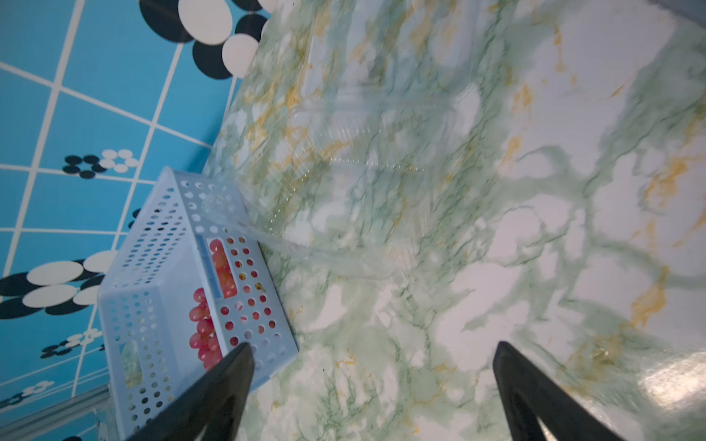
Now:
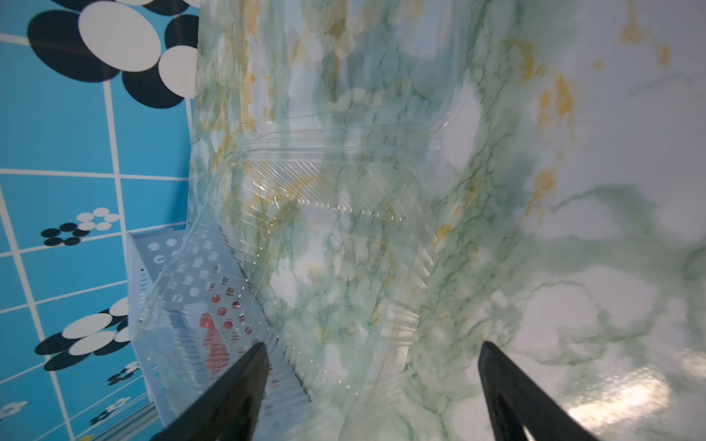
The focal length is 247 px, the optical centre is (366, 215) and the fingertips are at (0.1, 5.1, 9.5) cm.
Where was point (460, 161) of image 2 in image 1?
[463, 131]
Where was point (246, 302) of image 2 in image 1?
[253, 252]
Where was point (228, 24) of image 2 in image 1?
[298, 27]
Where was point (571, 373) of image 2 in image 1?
[523, 270]
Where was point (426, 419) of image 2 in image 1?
[413, 336]
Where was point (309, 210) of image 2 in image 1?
[339, 167]
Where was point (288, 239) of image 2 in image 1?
[312, 193]
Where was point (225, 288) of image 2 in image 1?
[238, 236]
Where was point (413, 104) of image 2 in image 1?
[438, 92]
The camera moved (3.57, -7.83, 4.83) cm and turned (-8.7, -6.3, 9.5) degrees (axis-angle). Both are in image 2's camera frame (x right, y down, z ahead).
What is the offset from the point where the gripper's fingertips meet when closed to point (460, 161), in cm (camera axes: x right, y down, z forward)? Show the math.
Same point in image 1: (463, 131)
Lens distortion: small
Without the rotation = (463, 131) rotated by (8.7, 6.3, -9.5) degrees = (484, 61)
Shift in y = 61 - 161 = -100 px
Pixels from centre = 61 - 215 = -154 px
Depth = (focal length * move down - pixels from centre * move ahead) / shift = (247 * (-7.83) - (-154) * 4.83) / (-100) = (-1934.01 - (-743.82)) / (-100) = -1190.19 / (-100) = 11.9 cm
Right of the camera ≈ 4.5 cm
Down from the camera ≈ -2.4 cm
From the fingertips = (right, down, depth) - fingertips = (4.5, -2.4, 11.9) - (0.1, 5.1, 9.5) = (4.4, -7.5, 2.4) cm
Between the fingers? no
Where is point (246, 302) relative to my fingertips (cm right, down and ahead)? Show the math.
Same point in image 1: (253, 252)
Lens distortion: small
Without the rotation = (253, 252) rotated by (8.7, 6.3, -9.5) degrees = (290, 229)
Shift in y = 229 - 302 = -73 px
Pixels from centre = 229 - 215 = 14 px
Depth = (focal length * move down - pixels from centre * move ahead) / shift = (247 * (-7.83) - 14 * 4.83) / (-73) = (-1934.01 - 67.62) / (-73) = -2001.63 / (-73) = 27.4 cm
Right of the camera ≈ -13.4 cm
Down from the camera ≈ 9.0 cm
From the fingertips = (right, down, depth) - fingertips = (-13.4, 9.0, 27.4) - (0.1, 5.1, 9.5) = (-13.5, 3.9, 17.9) cm
Between the fingers? no
